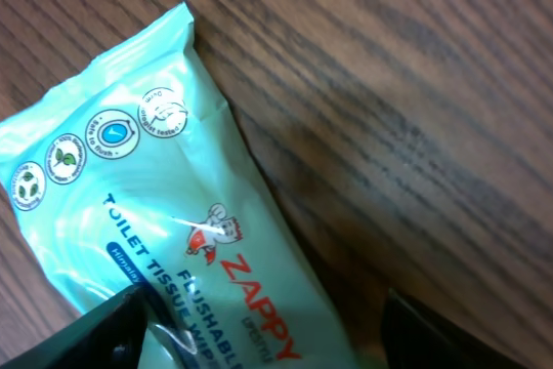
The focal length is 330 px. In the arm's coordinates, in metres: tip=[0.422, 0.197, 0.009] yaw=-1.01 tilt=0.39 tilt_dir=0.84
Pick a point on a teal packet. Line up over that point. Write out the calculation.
Teal packet: pixel (120, 163)
Spot straight below the gripper: (261, 305)
Offset right in the image ≈ -0.040 m
Offset up in the image ≈ 0.040 m
Image right, in the arm's axes = (cos(yaw), sin(yaw)) = (cos(-1.01), sin(-1.01)) = (0.532, -0.847)
Image up, in the arm's axes = (-sin(yaw), cos(yaw)) = (0.847, 0.532)
Move = offset right × image right + offset up × image up = -0.040 × (0.532, -0.847) + 0.040 × (0.847, 0.532) = (0.013, 0.055) m
Goal = tip + move = (0.422, 0.197) + (0.013, 0.055) = (0.435, 0.252) m
Distance to move = √(0.013² + 0.055²) = 0.057 m
Lined up before moving (within 0.02 m)? 0.057 ≥ 0.02, so no
